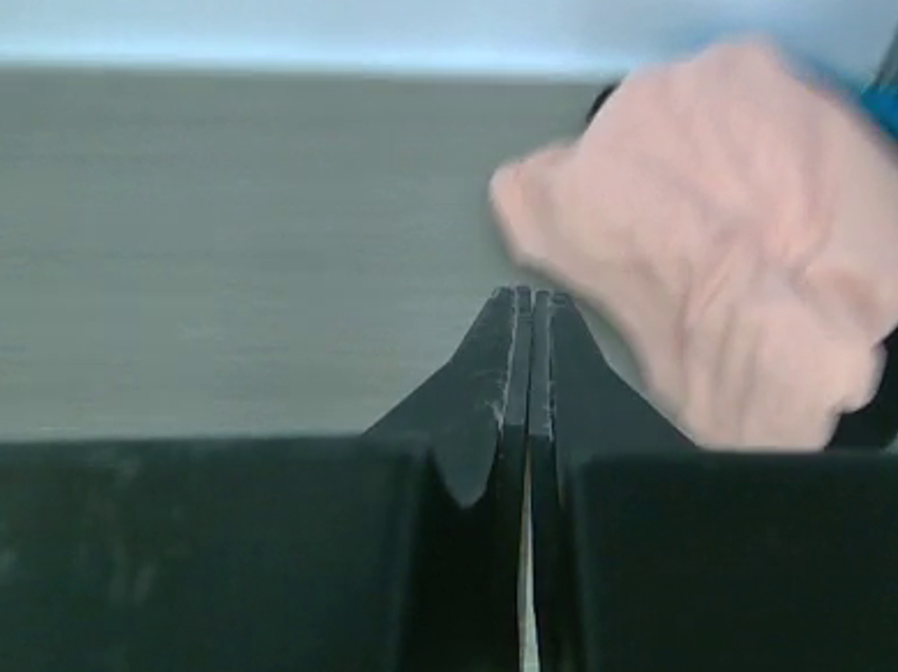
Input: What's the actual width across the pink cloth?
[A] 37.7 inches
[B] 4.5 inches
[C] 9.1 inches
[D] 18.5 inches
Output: [C] 9.1 inches
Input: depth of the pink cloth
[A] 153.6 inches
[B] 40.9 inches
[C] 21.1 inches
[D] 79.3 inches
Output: [C] 21.1 inches
